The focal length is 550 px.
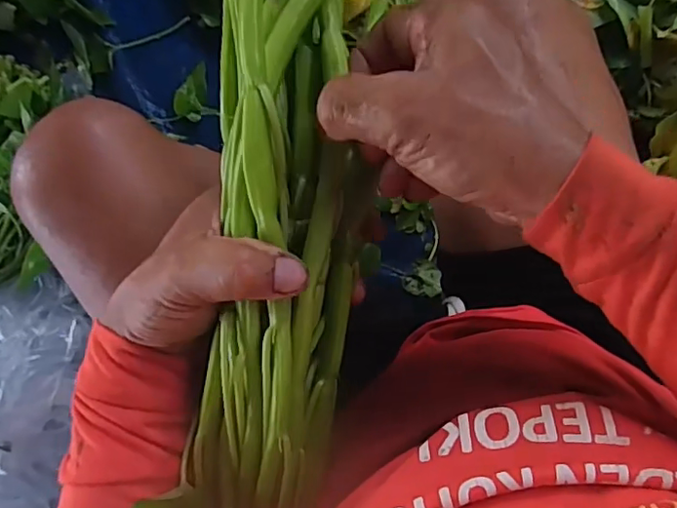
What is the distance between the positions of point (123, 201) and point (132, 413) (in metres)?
0.145

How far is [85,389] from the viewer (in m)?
0.322

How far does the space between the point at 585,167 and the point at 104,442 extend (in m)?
0.285

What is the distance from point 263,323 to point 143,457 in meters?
0.103

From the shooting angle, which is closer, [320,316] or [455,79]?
[455,79]

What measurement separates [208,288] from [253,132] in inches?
3.10

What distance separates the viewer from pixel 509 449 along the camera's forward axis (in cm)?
25.4

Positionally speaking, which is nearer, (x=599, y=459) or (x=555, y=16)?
(x=599, y=459)

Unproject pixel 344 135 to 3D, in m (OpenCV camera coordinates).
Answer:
(0.004, -0.055, 0.257)

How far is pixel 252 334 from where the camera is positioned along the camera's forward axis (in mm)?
298

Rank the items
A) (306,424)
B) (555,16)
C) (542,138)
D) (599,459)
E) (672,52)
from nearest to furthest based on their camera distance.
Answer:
(542,138), (599,459), (306,424), (555,16), (672,52)

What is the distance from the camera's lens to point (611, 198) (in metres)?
0.206

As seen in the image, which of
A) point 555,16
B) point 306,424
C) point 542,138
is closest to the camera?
point 542,138

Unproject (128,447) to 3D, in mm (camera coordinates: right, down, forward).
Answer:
(-112, 106, 318)

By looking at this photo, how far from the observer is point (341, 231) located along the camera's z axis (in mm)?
303

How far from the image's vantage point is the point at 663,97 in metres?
0.638

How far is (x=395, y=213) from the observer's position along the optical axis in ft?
2.460

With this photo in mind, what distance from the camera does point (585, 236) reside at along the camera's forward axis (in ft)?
0.710

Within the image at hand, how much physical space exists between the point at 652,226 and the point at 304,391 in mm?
204

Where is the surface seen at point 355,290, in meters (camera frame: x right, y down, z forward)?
(0.011, 0.021, 0.314)

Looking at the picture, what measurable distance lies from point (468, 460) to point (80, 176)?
298mm

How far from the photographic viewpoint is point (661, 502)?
212 mm

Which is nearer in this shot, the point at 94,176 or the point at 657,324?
the point at 657,324
